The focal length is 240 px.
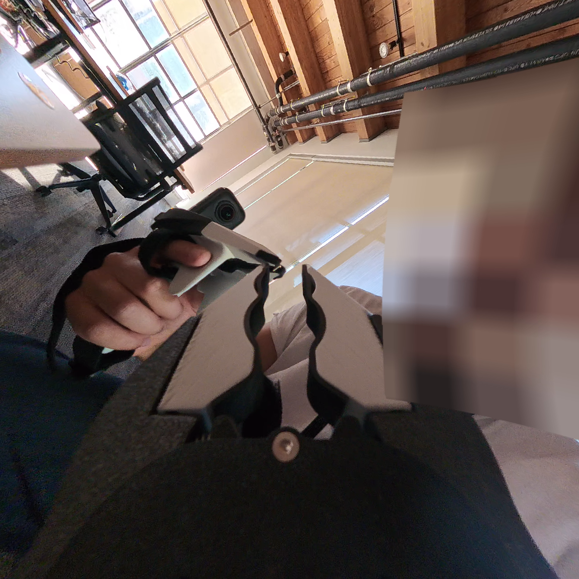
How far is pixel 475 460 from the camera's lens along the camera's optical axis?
0.05m

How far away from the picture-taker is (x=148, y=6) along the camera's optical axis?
4191 mm

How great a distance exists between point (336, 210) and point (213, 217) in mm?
2839

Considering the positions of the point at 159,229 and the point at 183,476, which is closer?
the point at 183,476

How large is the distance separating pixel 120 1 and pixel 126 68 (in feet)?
2.92

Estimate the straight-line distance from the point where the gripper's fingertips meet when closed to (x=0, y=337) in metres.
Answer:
0.31

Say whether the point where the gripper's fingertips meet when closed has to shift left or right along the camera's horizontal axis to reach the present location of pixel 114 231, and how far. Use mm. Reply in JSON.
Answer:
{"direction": "left", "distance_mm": 1434}

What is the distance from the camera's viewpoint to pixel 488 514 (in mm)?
45

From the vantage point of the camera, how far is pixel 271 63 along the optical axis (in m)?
4.34

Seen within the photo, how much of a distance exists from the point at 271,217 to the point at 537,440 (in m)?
3.65

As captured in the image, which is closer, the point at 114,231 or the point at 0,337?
the point at 0,337

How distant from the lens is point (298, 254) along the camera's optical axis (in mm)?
2721

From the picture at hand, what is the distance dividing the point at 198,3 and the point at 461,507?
6932mm

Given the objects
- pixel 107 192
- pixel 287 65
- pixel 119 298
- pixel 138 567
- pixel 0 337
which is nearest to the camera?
pixel 138 567

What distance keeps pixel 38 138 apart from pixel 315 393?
0.35m

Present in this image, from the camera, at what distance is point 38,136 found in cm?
23.7

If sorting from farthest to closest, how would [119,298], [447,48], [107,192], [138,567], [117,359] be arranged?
[107,192]
[447,48]
[117,359]
[119,298]
[138,567]

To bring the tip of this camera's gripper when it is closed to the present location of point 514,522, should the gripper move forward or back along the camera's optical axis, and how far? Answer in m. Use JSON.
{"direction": "back", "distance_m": 0.108}

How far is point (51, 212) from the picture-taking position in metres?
1.47

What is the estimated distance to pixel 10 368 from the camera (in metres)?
0.22

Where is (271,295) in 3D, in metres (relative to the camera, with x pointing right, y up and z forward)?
(-0.183, -0.063, 2.478)

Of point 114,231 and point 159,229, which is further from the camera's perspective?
point 114,231

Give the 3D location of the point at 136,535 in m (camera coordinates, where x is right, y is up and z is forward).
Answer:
(-0.025, -0.041, 0.040)

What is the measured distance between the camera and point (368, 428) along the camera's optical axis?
0.205ft

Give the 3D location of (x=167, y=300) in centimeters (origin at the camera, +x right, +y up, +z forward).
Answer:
(-9.7, -0.9, 19.3)

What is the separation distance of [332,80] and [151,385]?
500.0cm

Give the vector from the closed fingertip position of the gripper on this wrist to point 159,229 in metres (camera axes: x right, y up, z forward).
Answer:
(-0.099, 0.031, 0.031)
